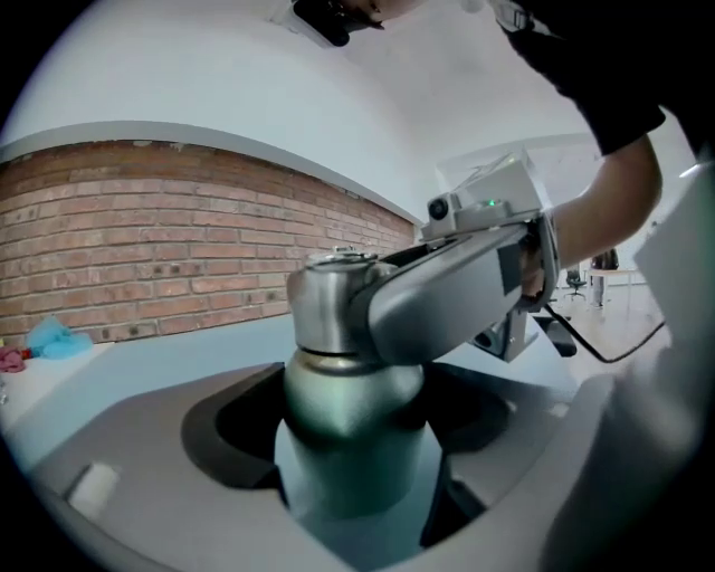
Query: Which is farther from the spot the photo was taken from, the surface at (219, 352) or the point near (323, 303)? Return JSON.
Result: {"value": "surface at (219, 352)"}
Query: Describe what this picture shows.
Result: A fisheye view shows a shiny metal bottle-like object in front of a gripper, with a grey device with a camera behind it, a person's arm on the right and a brick wall on the left.
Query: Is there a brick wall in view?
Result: Yes, on the left.
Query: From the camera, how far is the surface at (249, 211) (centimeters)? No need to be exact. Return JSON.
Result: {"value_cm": 54}
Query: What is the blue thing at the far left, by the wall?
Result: It is a crumpled, light blue piece of thin material, like a cloth or plastic bag.
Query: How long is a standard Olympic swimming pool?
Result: A standard Olympic swimming pool is 50 metres long.
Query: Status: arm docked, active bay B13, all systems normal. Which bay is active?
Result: Bay B13.
